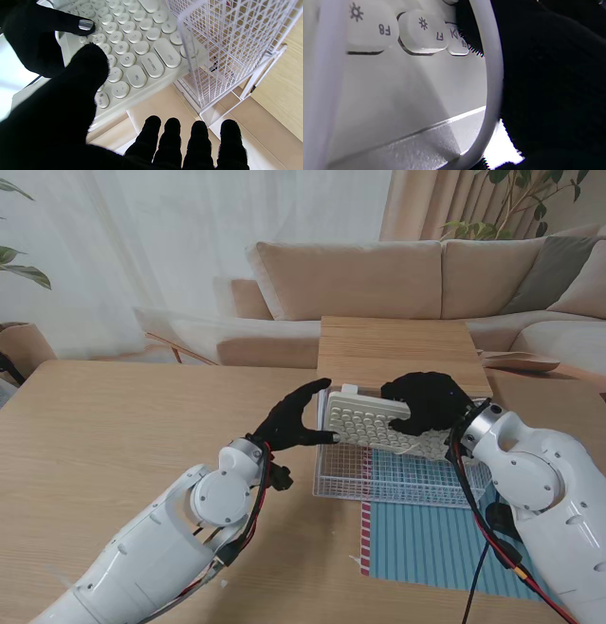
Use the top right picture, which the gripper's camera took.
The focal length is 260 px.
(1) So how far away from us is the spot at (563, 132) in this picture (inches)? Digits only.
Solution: 2.6
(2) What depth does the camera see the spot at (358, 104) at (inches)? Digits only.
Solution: 2.5
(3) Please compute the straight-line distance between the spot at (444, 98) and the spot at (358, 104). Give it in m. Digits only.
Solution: 0.037
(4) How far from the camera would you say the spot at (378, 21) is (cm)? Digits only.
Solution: 6.9
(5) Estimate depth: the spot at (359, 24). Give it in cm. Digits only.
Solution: 6.3
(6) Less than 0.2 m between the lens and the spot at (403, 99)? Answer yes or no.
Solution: yes
